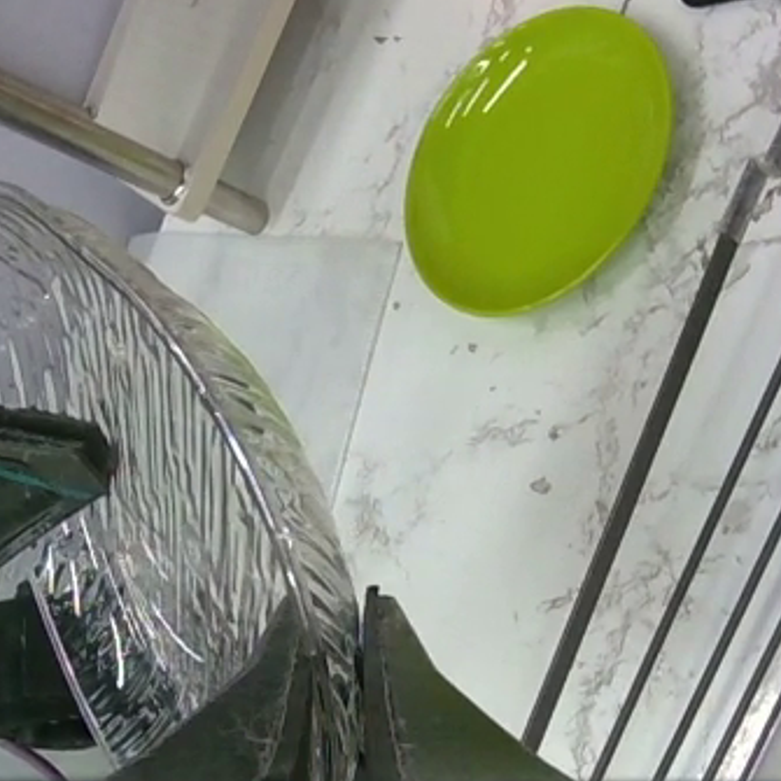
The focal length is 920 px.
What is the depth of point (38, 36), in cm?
65.5
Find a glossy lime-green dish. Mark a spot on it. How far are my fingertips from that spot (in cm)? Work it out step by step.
Where the fingertips would meet: at (343, 614), depth ≈ 14.9 cm
Glossy lime-green dish: at (539, 155), depth ≈ 44.5 cm
Ahead = object depth - fingertip depth = 44.5 - 14.9 = 29.6 cm
Right of the fingertips ≈ 9.2 cm
Down from the fingertips ≈ -18.4 cm
Straight-line distance = √(ahead² + right² + down²) = √(29.6² + 9.2² + (-18.4)²) = 36.0 cm
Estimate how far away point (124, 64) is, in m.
0.65
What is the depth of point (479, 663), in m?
0.43
